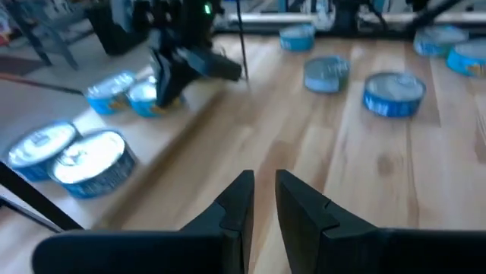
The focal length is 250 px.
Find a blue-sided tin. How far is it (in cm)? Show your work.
Position in the image: (107, 93)
Opposite edges: (90, 105), (129, 87)
Apparent span = sqrt((129 - 90)**2 + (105 - 87)**2) = 43 px
True span ~ 7.1 cm
Distance from the camera = focal length * true span / apparent span = 250 * 7.1 / 43 = 41.3 cm
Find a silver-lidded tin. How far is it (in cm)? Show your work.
Position in the image: (326, 69)
Opposite edges: (304, 74), (348, 74)
Apparent span = 348 - 304 = 44 px
True span ~ 7.4 cm
Distance from the camera = focal length * true span / apparent span = 250 * 7.4 / 44 = 42.0 cm
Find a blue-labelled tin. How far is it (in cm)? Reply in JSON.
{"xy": [393, 93], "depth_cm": 36.8}
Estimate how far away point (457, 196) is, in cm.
26.6
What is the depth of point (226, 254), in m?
0.037
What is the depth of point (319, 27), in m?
0.629
